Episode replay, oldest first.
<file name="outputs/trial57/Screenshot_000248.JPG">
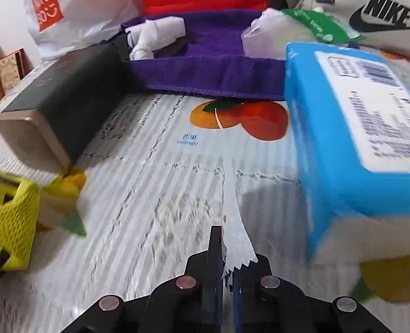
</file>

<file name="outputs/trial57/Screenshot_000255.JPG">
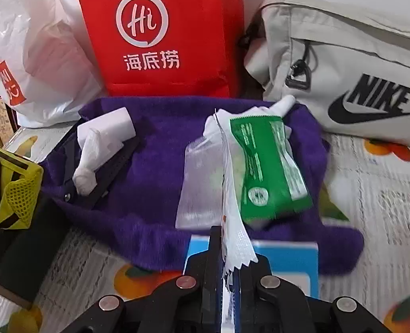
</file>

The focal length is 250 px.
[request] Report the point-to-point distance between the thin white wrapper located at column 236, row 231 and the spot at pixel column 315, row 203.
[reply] 137 millimetres
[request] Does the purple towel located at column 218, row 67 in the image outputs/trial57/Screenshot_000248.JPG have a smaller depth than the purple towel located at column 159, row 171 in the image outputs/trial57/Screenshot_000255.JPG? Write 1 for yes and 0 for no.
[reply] 1
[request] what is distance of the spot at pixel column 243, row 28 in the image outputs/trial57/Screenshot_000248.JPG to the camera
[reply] 349 millimetres
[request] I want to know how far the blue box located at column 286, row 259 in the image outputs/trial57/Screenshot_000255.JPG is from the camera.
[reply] 143 millimetres
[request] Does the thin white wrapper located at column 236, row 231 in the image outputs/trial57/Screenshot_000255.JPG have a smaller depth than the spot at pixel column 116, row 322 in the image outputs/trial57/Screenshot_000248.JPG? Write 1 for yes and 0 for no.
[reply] 0
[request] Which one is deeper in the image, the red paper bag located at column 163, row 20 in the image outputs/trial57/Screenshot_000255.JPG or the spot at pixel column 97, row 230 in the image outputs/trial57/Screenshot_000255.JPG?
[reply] the red paper bag located at column 163, row 20 in the image outputs/trial57/Screenshot_000255.JPG
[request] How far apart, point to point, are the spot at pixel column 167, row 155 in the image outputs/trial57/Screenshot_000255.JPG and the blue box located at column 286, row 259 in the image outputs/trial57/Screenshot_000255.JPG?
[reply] 209 millimetres
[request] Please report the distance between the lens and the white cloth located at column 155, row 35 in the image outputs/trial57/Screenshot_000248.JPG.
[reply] 286 millimetres
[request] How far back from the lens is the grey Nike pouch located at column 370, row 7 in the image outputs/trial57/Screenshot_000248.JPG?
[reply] 259 millimetres
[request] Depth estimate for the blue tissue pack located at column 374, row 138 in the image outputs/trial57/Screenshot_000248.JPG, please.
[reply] 93 millimetres
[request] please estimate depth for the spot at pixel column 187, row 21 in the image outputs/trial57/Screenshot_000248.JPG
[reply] 364 millimetres
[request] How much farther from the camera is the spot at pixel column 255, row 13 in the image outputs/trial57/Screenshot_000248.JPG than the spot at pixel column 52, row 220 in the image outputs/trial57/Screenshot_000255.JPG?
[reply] 111 millimetres
